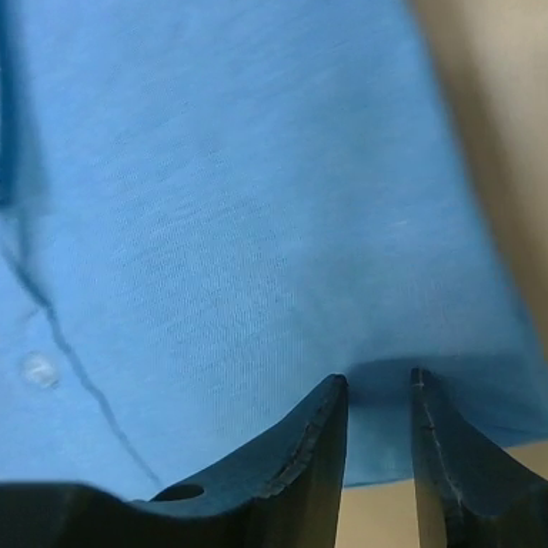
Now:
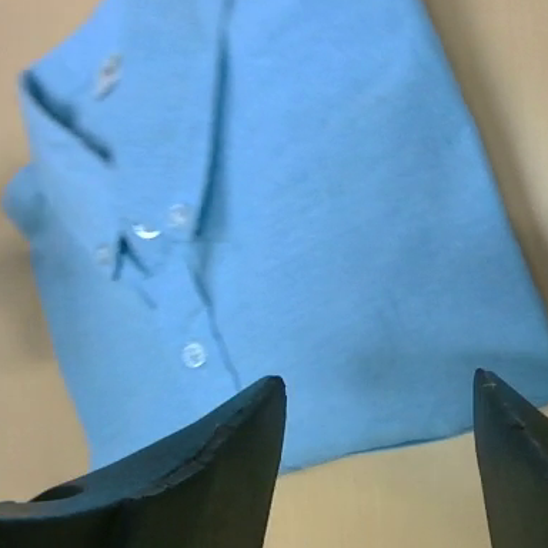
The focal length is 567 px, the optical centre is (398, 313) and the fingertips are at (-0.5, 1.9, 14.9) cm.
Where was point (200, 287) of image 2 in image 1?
[26, 281]
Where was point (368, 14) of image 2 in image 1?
out of view
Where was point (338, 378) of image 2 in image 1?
[247, 404]
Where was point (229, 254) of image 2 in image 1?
[60, 234]
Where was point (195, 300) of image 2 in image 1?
[23, 298]
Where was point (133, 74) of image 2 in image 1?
out of view
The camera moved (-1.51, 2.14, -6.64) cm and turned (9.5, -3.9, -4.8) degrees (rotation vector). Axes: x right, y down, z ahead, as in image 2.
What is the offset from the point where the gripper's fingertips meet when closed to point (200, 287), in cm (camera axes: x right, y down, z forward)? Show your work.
Match in image 1: (26, 281)
Lens distortion: small
Without the rotation = (26, 281) rotated by (-9.5, 3.9, 4.8) degrees = (79, 346)
Shift in x = 79 - 200 = -121 px
Pixels from centre = 79 - 398 = -319 px
Depth = (focal length * move right - pixels from centre * move ahead) / shift = (567 * (-1.51) - (-319) * (-6.64)) / (-121) = (-856.17 - 2118.16) / (-121) = -2974.33 / (-121) = 24.6 cm
Right of the camera = (x - centre x) * depth / focal length = (200 - 398) * 24.6 / 567 = -8.6 cm
Down from the camera = (y - centre y) * depth / focal length = (287 - 313) * 24.6 / 567 = -1.1 cm
Offset = (right, down, depth) - fingertips = (-8.6, -1.1, 24.6) - (-0.5, 1.9, 14.9) = (-8.1, -3.0, 9.7) cm
Between the fingers? no
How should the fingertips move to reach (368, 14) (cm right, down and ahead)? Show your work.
Match in image 1: out of view, so can't triangulate
Depth ~ 19.1 cm
Right of the camera = (x - centre x) * depth / focal length = (368 - 398) * 19.1 / 567 = -1.0 cm
Down from the camera = (y - centre y) * depth / focal length = (14 - 313) * 19.1 / 567 = -10.1 cm
Offset = (right, down, depth) - fingertips = (-1.0, -10.1, 19.1) - (-0.5, 1.9, 14.9) = (-0.5, -12.0, 4.2) cm
Between the fingers? no
